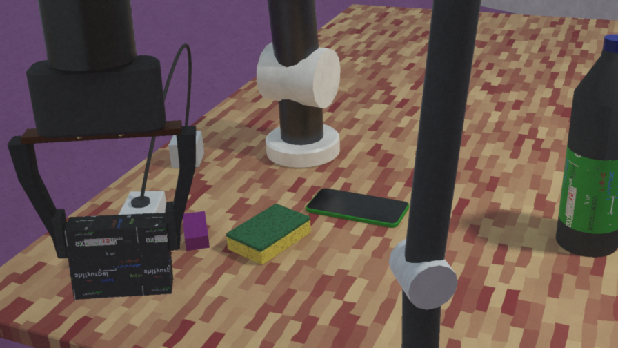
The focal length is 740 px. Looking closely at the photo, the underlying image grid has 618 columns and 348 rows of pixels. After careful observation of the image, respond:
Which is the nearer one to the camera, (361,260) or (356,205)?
(361,260)

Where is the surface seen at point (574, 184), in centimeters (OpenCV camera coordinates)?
(37.0, 1.5, 103.3)

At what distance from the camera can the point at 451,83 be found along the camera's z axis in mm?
665

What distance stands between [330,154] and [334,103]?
287 mm

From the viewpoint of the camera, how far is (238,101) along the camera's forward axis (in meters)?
1.67

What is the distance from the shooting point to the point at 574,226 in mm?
1055

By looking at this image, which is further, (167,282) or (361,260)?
(361,260)

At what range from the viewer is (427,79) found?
0.68m

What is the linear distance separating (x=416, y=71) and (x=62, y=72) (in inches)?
50.81

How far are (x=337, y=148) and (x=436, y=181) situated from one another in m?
0.68

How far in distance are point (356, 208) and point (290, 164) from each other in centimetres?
20.0

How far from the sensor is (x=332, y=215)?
1194mm

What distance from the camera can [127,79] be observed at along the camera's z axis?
595 millimetres

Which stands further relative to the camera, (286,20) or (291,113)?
(291,113)

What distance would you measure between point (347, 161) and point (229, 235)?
347 millimetres

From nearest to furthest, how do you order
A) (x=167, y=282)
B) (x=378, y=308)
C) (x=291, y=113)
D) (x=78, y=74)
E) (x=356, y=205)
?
(x=78, y=74)
(x=167, y=282)
(x=378, y=308)
(x=356, y=205)
(x=291, y=113)

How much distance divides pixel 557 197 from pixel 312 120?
44.4 centimetres

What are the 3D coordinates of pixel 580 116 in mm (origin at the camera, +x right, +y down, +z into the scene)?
(363, -77, 990)

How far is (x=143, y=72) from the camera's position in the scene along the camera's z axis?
0.59m

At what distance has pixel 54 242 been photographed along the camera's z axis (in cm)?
65.8

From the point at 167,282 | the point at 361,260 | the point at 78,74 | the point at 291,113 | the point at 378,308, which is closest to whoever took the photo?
the point at 78,74

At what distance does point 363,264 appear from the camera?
107.4cm

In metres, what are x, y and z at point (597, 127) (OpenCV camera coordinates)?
(0.380, -0.061, 0.976)
